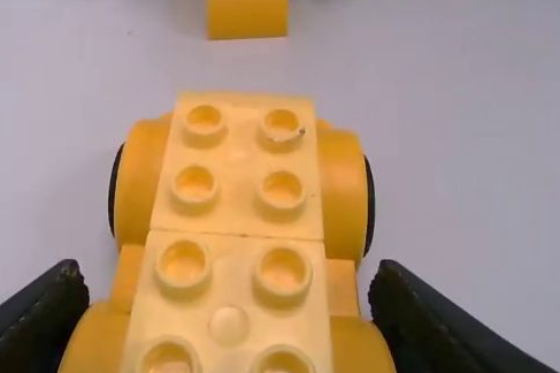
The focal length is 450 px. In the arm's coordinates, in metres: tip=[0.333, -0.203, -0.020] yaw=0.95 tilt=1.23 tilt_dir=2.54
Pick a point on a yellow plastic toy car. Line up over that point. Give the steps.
Yellow plastic toy car: pixel (239, 159)
Spot straight below the gripper: (225, 285)
Gap right in the image: about 0.005 m
Gap up in the image: about 0.016 m
Image right, in the arm's axes = (cos(yaw), sin(yaw)) = (cos(0.95), sin(0.95)) = (0.582, 0.813)
Image up, in the arm's axes = (-sin(yaw), cos(yaw)) = (-0.813, 0.582)
Move = gap right * image right + gap up * image up = 0.005 * (0.582, 0.813) + 0.016 * (-0.813, 0.582) = (-0.010, 0.013) m
Goal = tip + move = (0.333, -0.203) + (-0.010, 0.013) = (0.323, -0.190) m
Distance to move = sqrt((-0.010)^2 + 0.013^2) = 0.016 m
Lined up before moving (within 0.02 m)? 0.016 < 0.02, so yes
